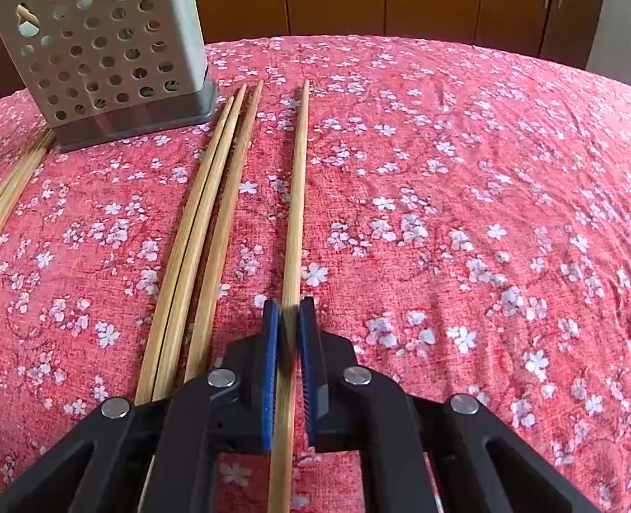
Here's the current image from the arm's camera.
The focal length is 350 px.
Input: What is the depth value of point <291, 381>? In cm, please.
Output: 11.4 centimetres
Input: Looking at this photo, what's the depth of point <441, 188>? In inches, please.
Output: 6.8 inches
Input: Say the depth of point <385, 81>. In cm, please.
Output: 23.8 centimetres
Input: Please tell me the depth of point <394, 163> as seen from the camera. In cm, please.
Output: 18.4 centimetres
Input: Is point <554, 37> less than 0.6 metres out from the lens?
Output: no
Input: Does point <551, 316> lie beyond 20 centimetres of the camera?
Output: no
